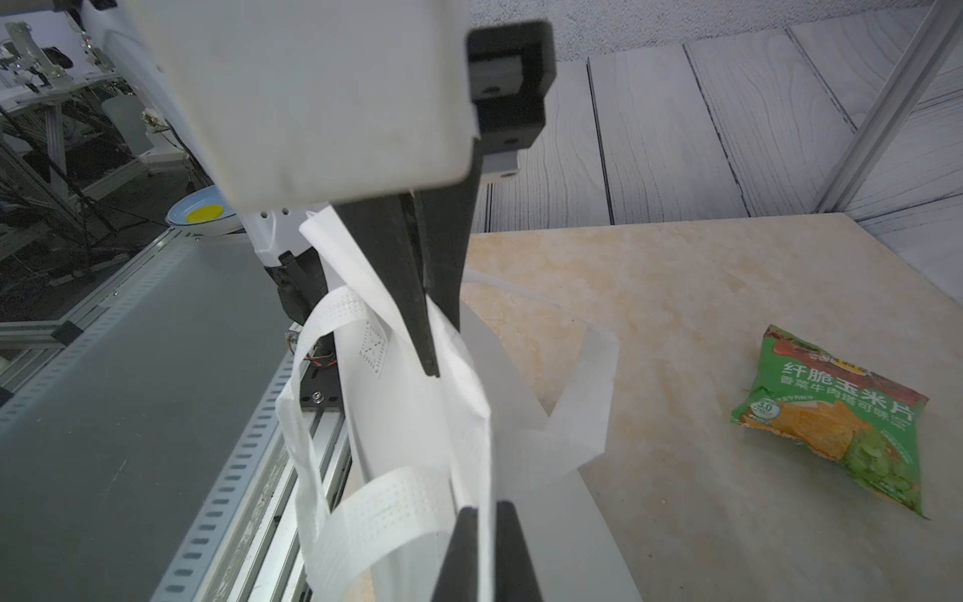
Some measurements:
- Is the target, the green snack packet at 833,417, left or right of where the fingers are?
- Right.
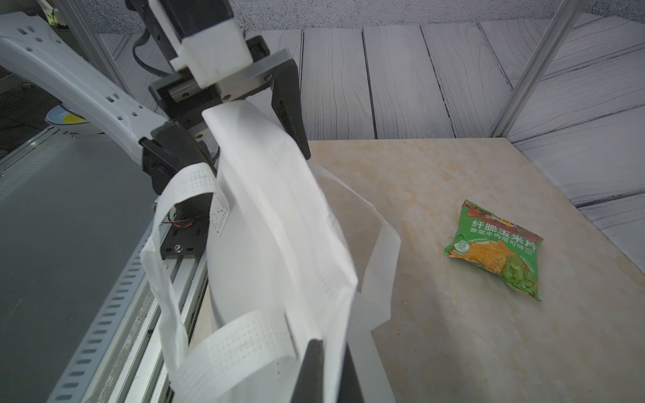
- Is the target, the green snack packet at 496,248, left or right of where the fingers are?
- Right.
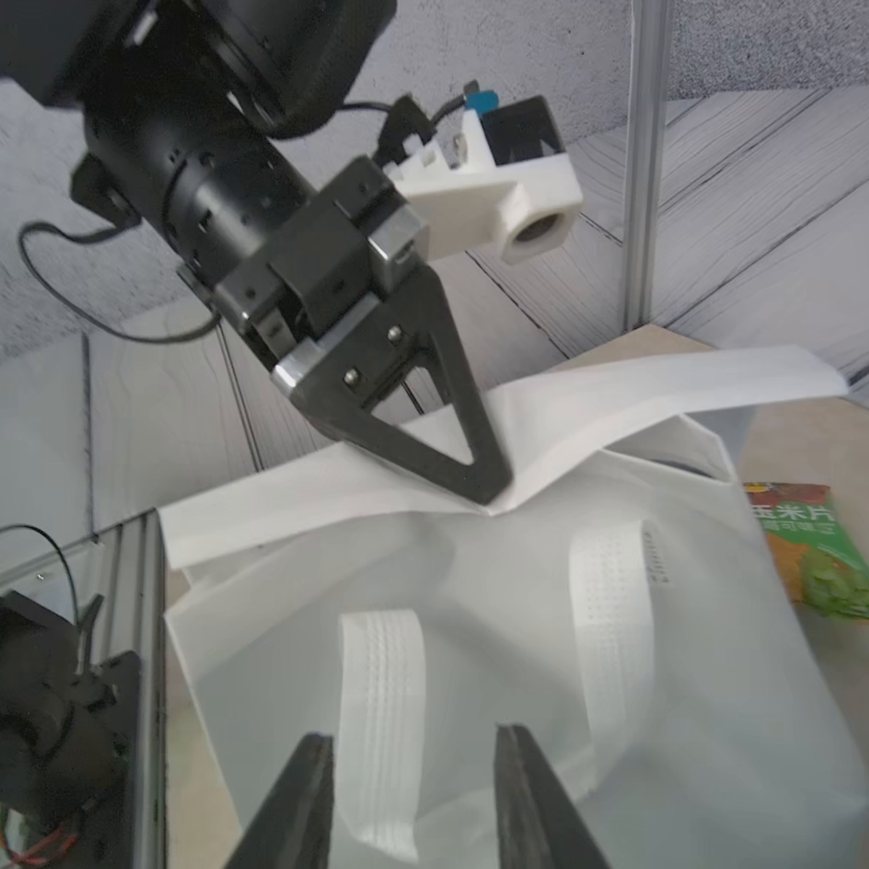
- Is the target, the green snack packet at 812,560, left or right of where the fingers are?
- Right.
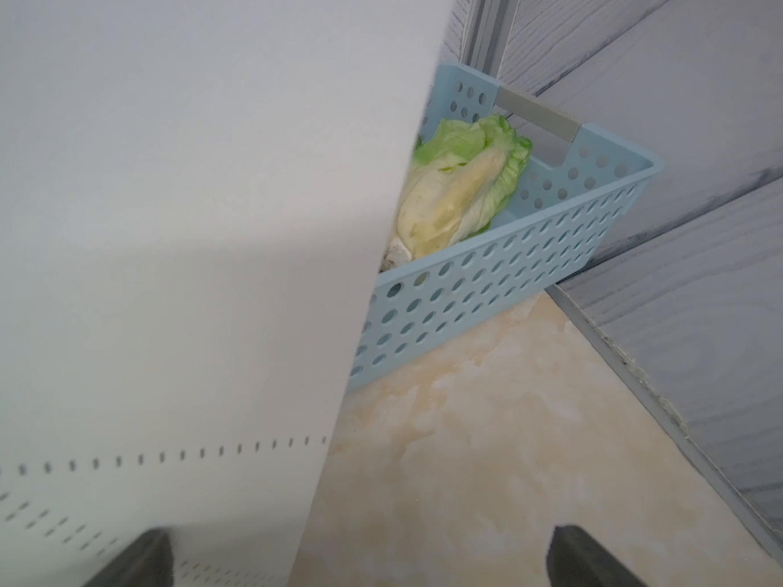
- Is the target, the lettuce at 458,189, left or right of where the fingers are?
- Right.
